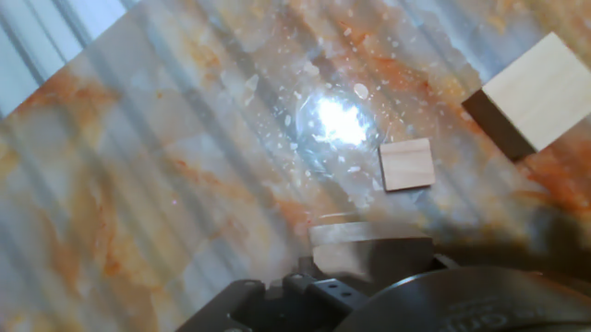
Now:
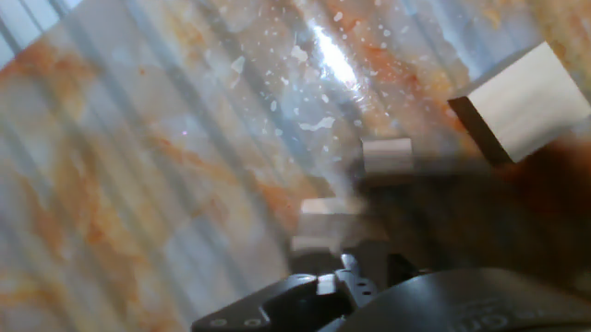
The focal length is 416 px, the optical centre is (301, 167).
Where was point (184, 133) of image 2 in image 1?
[200, 153]
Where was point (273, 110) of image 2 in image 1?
[288, 124]
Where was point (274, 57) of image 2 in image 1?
[287, 73]
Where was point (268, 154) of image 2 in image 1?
[284, 169]
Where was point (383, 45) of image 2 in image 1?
[393, 55]
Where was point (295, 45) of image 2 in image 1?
[307, 61]
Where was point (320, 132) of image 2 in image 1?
[336, 143]
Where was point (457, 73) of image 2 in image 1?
[468, 77]
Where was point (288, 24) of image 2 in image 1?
[300, 41]
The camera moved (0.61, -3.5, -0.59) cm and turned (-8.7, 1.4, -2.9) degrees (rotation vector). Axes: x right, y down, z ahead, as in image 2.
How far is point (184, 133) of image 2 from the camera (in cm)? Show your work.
Match in image 1: (200, 153)
Lens distortion: small
Corrected for the turn = (200, 153) rotated by (8.7, -1.4, 2.9) degrees = (190, 83)
Parallax in y = 83 − 133 = -50 px
Pixels from centre = 83 − 167 = -84 px
Depth = (focal length × move down − pixels from centre × move ahead) ÷ parallax = (416 × (-3.5) − (-84) × (-0.59)) ÷ (-50) = (-1456 − 49.56) ÷ (-50) = -1505.56 ÷ (-50) = 30.1 cm
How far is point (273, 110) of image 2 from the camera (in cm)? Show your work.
Match in image 1: (288, 124)
Lens distortion: small
Corrected for the turn = (288, 124) rotated by (8.7, -1.4, 2.9) degrees = (281, 58)
Parallax in y = 58 − 110 = -52 px
Pixels from centre = 58 − 167 = -109 px
Depth = (focal length × move down − pixels from centre × move ahead) ÷ parallax = (416 × (-3.5) − (-109) × (-0.59)) ÷ (-52) = (-1456 − 64.31) ÷ (-52) = -1520.31 ÷ (-52) = 29.2 cm
